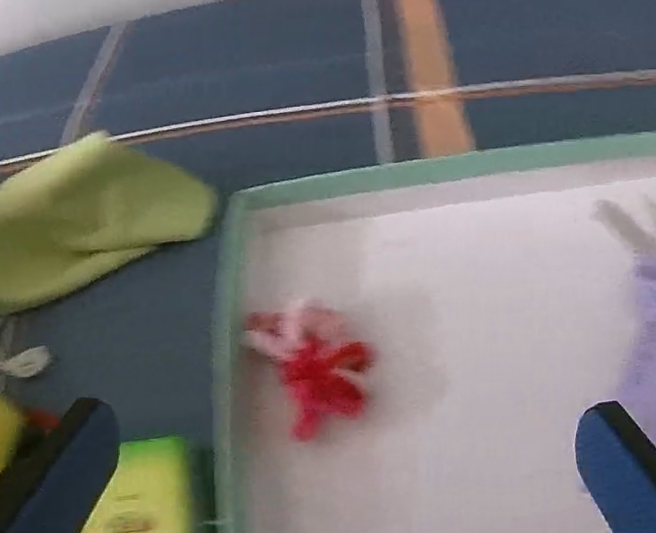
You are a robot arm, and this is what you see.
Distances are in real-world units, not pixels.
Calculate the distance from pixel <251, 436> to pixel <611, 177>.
Somewhere around 20.6 centimeters.

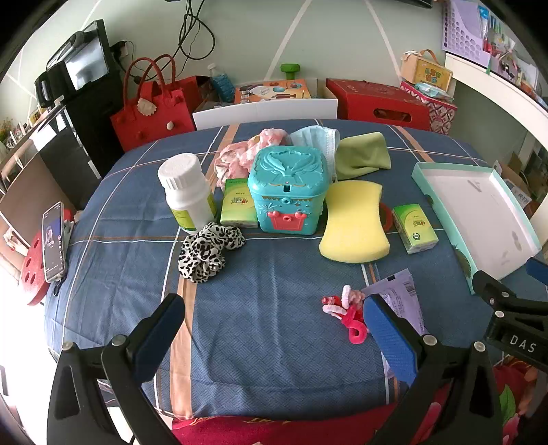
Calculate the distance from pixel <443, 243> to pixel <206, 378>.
Somewhere around 33.3 centimeters.

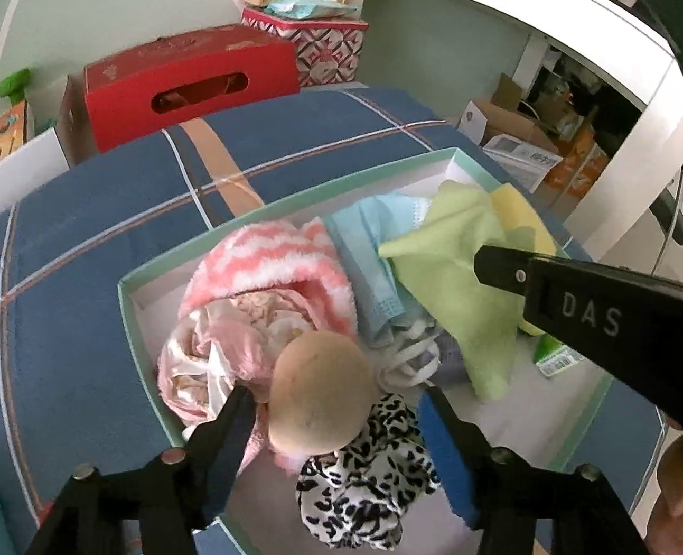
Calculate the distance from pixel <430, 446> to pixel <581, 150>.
Somewhere around 163.7 centimeters.

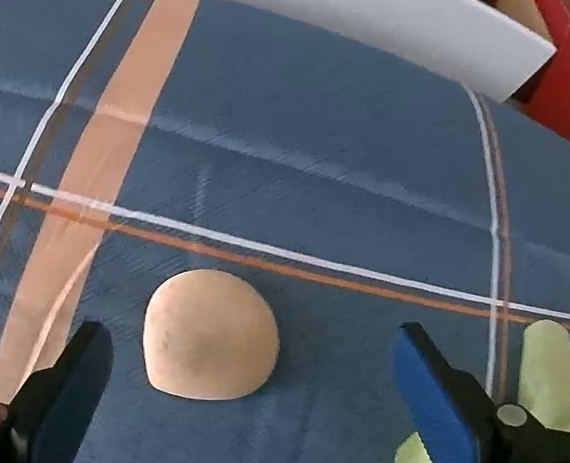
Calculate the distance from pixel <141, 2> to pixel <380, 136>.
Somewhere around 15.6 centimeters.

